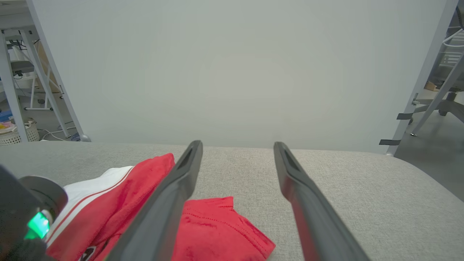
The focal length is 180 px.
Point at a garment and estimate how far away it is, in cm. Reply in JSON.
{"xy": [213, 228], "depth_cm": 16.7}
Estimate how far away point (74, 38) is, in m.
0.561
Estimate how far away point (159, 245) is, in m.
0.059
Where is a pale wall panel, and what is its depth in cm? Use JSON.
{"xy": [232, 72], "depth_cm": 54.3}
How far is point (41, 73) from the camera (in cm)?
111.1
